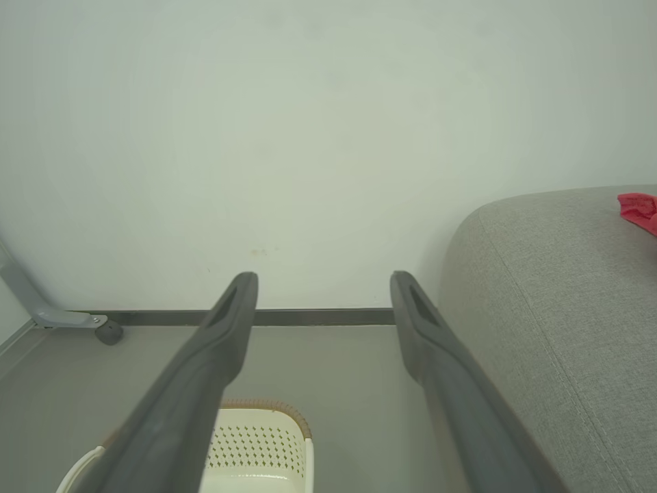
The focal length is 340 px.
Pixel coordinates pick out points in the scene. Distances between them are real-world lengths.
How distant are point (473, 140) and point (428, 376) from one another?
526 mm

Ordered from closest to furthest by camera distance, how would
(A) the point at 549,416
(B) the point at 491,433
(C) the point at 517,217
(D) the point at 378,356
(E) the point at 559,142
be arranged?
(B) the point at 491,433 → (A) the point at 549,416 → (C) the point at 517,217 → (E) the point at 559,142 → (D) the point at 378,356

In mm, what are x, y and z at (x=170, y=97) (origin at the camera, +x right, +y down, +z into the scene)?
(-257, -241, 557)

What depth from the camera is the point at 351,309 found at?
2.381 feet

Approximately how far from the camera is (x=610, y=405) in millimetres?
204

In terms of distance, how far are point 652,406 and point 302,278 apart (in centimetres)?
57.5

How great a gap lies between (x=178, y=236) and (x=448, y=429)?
713mm

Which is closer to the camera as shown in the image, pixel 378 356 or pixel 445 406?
pixel 445 406

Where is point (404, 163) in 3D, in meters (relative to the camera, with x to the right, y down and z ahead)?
(0.124, -0.136, 0.556)

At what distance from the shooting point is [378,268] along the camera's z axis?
2.178 feet

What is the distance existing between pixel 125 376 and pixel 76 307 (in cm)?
28.2

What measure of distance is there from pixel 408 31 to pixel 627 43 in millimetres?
289

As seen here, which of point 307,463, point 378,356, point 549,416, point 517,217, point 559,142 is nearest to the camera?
point 549,416

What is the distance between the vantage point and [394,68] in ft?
1.612

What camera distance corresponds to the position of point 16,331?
0.769 m

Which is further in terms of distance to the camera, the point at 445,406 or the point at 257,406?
the point at 257,406

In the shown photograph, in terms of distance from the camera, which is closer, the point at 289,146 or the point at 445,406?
the point at 445,406

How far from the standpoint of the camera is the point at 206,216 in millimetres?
659

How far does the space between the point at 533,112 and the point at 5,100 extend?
2.901ft

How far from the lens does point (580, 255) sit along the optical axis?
32.4 cm

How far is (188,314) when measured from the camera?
2.630 feet

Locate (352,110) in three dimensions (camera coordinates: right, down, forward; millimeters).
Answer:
(36, -209, 527)

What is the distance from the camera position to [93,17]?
510mm
